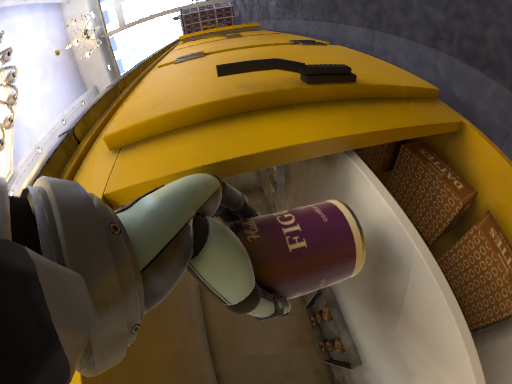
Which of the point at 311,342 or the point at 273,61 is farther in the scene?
the point at 311,342

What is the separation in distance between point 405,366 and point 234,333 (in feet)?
1.962

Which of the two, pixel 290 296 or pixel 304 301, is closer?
pixel 290 296

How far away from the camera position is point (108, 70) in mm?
2633

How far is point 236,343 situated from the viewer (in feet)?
1.900

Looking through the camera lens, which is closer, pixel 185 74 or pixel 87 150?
pixel 87 150

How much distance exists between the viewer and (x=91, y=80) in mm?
2542

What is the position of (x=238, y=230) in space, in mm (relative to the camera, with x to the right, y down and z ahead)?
(-13, 28, 150)

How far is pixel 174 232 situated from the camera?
70 millimetres

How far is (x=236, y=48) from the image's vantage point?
0.596m

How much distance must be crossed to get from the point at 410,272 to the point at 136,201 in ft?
0.768

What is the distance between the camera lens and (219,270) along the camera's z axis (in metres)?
0.086

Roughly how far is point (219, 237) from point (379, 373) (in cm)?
37.7

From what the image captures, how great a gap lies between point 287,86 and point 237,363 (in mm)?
783

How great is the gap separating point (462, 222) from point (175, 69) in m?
0.803

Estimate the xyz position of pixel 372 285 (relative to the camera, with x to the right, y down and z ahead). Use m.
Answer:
(0.160, 0.128, 0.231)

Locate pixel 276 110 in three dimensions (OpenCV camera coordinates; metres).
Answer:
(0.028, -0.113, 0.269)

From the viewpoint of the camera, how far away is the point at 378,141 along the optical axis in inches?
9.38

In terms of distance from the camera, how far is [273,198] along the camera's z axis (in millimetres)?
825

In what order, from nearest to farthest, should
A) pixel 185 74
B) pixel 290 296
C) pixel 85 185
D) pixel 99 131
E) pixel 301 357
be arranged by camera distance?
pixel 290 296
pixel 85 185
pixel 99 131
pixel 185 74
pixel 301 357

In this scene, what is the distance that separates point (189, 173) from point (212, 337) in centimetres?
67.1

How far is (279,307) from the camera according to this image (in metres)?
0.123

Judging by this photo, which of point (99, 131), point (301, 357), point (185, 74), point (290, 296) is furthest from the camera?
point (301, 357)
